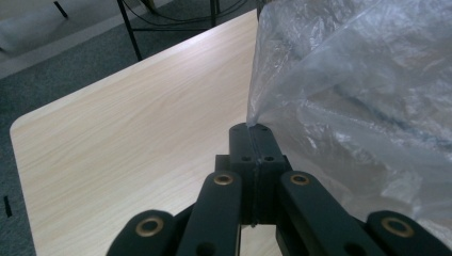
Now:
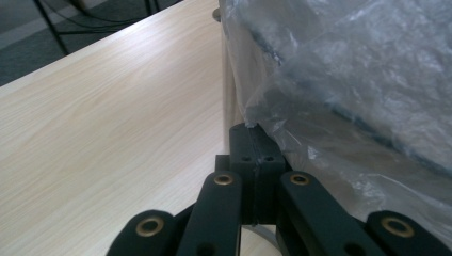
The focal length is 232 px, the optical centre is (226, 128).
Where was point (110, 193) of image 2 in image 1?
[190, 177]
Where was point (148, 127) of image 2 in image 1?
[225, 123]
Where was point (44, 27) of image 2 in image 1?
[119, 23]
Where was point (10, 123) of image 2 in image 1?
[114, 107]
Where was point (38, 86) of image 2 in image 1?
[135, 79]
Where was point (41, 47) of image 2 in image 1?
[115, 41]
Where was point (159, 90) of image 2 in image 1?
[235, 90]
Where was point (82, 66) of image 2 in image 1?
[170, 63]
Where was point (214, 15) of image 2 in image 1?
hidden
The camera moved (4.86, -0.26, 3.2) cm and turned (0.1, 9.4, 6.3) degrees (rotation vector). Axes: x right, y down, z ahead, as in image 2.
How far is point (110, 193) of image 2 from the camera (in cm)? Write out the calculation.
In image 1: (190, 177)
Lens distortion: small
Corrected for the turn = (190, 177) rotated by (-0.1, -9.4, -6.3) degrees = (156, 185)
Disparity in x = 156 − 110 = 46 px
Pixels from centre = 156 − 226 = -70 px
Depth = (focal length × move right − pixels from centre × move ahead) ÷ disparity = (232 × 4.86 − (-70) × 3.2) ÷ 46 = (1127.52 − (-224)) ÷ 46 = 1351.52 ÷ 46 = 29.4 cm
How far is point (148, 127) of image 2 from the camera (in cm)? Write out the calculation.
In image 1: (225, 123)
Lens distortion: small
Corrected for the turn = (225, 123) rotated by (-0.1, -9.4, -6.3) degrees = (186, 126)
Disparity in x = 186 − 148 = 38 px
Pixels from centre = 186 − 226 = -40 px
Depth = (focal length × move right − pixels from centre × move ahead) ÷ disparity = (232 × 4.86 − (-40) × 3.2) ÷ 38 = (1127.52 − (-128)) ÷ 38 = 1255.52 ÷ 38 = 33.0 cm
